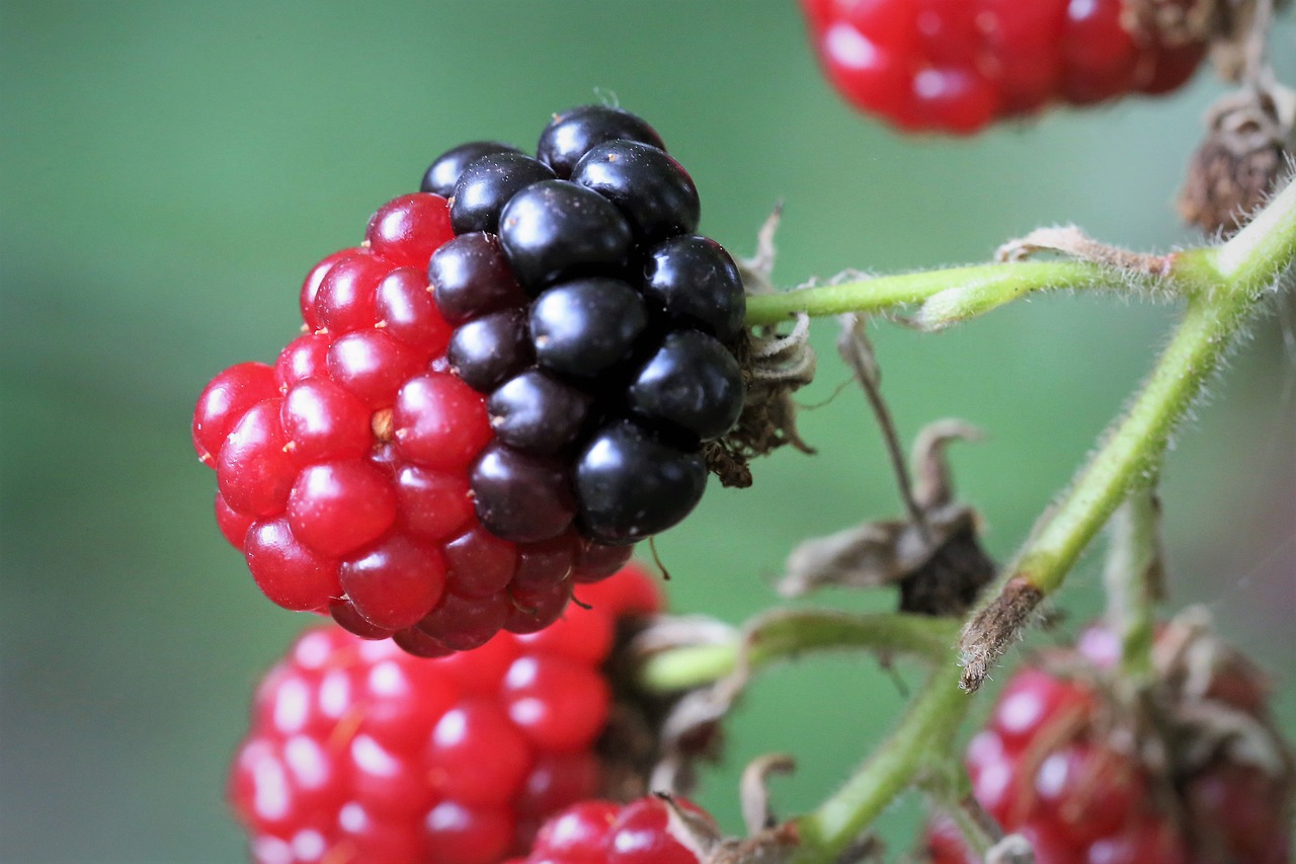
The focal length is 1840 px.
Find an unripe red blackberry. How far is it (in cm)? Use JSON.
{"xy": [485, 391], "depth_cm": 5.7}
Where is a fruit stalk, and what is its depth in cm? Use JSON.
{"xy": [796, 642], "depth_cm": 7.5}
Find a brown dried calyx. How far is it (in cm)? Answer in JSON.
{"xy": [764, 377], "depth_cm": 6.1}
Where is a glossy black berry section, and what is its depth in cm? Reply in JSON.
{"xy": [563, 234], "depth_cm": 5.6}
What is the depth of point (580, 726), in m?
0.08
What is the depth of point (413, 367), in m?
0.06
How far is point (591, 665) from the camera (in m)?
0.08
